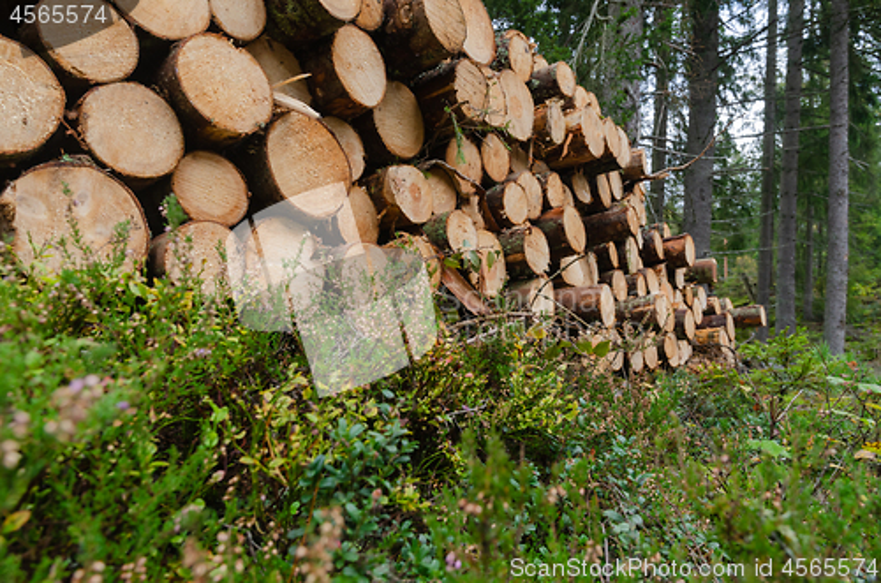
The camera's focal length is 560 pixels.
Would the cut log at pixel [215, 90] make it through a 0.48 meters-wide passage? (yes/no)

yes

